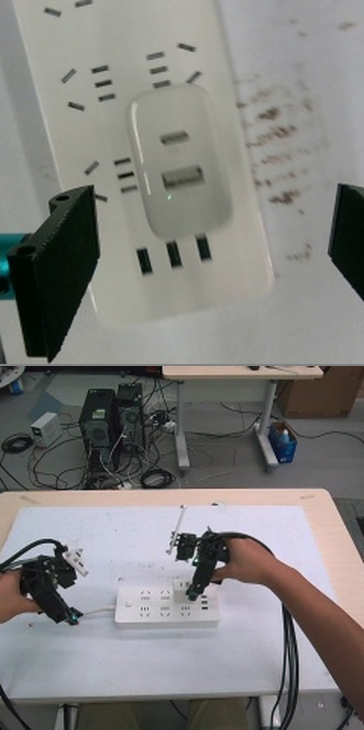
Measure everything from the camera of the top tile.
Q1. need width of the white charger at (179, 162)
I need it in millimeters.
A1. About 39 mm across.

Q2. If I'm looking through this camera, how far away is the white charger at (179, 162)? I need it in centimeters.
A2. Estimated at 15.4 cm.

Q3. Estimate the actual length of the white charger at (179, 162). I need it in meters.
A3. Around 0.067 m, longest side.

